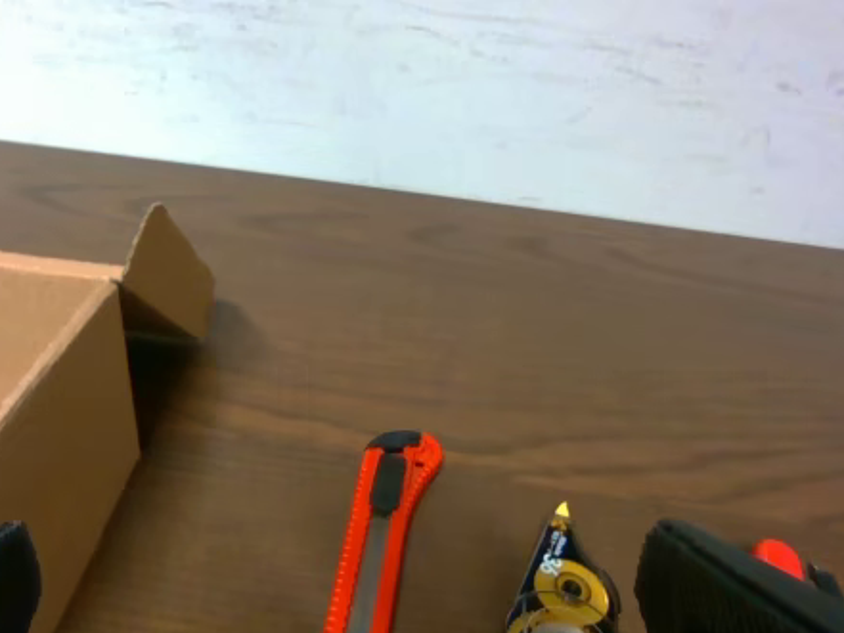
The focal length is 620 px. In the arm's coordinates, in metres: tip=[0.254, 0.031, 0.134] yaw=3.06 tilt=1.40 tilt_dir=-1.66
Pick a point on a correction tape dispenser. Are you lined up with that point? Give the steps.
Correction tape dispenser: at (559, 611)
Spot straight below the gripper: below the image
Error right in the image ≈ 0.094 m
Error up in the image ≈ 0.079 m
Image right, in the arm's axes = (cos(yaw), sin(yaw)) = (cos(3.06), sin(3.06)) = (-0.997, 0.082)
Image up, in the arm's axes = (-sin(yaw), cos(yaw)) = (-0.082, -0.997)
Move = error right × image right + error up × image up = 0.094 × (-0.997, 0.082) + 0.079 × (-0.082, -0.997) = (-0.100, -0.071) m
New position = tip + move = (0.254, 0.031) + (-0.100, -0.071) = (0.154, -0.040) m
Length of the move = √((-0.100)² + (-0.071)²) = 0.123 m
Lined up (within 0.02 m)? 0.123 ≥ 0.02, so no
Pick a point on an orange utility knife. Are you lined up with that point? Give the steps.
Orange utility knife: at (376, 563)
Spot straight below the gripper: below the image
Error right in the image ≈ 0.026 m
Error up in the image ≈ 0.103 m
Image right, in the arm's axes = (cos(yaw), sin(yaw)) = (cos(3.06), sin(3.06)) = (-0.997, 0.082)
Image up, in the arm's axes = (-sin(yaw), cos(yaw)) = (-0.082, -0.997)
Move = error right × image right + error up × image up = 0.026 × (-0.997, 0.082) + 0.103 × (-0.082, -0.997) = (-0.034, -0.101) m
New position = tip + move = (0.254, 0.031) + (-0.034, -0.101) = (0.220, -0.070) m
Length of the move = √((-0.034)² + (-0.101)²) = 0.107 m
Lined up (within 0.02 m)? 0.107 ≥ 0.02, so no
